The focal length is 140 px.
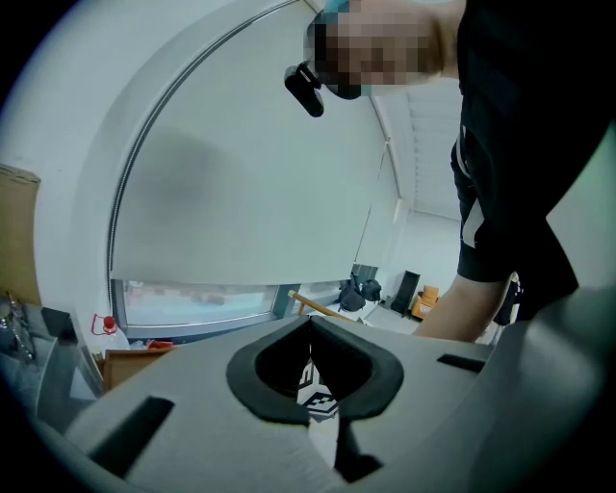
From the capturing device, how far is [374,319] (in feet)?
7.464

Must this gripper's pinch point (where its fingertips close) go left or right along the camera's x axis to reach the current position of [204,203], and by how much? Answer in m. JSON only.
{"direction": "left", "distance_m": 0.353}

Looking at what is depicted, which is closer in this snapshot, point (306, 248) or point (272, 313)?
point (306, 248)

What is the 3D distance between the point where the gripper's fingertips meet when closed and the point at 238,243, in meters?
0.519

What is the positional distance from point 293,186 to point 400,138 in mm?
2287

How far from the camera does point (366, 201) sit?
1390 mm

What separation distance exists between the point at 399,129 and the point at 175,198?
8.701 ft

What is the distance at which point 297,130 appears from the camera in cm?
60.0

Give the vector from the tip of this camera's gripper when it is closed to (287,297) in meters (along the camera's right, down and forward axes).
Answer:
(-0.158, 0.304, 0.862)

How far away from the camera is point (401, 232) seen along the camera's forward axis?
3.448 m

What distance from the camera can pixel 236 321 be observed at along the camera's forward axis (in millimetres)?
817

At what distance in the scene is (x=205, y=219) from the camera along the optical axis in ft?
1.401

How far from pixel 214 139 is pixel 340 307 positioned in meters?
1.732

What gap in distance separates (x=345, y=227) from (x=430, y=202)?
376.0 cm

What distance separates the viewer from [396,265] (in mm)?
3397

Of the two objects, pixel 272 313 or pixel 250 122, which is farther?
pixel 272 313

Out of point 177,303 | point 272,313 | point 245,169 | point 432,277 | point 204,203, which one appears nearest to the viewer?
point 204,203

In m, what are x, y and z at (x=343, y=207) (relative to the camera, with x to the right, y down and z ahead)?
(0.259, -0.289, 1.067)

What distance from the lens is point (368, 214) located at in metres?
1.490

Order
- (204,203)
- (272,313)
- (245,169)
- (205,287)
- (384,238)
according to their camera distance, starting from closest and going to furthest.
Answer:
(204,203) < (245,169) < (205,287) < (272,313) < (384,238)

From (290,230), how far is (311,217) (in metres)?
0.169

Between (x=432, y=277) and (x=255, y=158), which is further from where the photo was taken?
(x=432, y=277)

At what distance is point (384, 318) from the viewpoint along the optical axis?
2409 millimetres

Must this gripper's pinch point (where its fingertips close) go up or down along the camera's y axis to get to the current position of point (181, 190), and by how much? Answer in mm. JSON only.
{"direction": "up", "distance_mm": 224}

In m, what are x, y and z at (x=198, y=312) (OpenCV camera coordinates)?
(-0.675, 0.411, 0.722)

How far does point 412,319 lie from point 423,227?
2.299 metres

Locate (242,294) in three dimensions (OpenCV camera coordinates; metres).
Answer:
(-0.484, 0.353, 0.973)
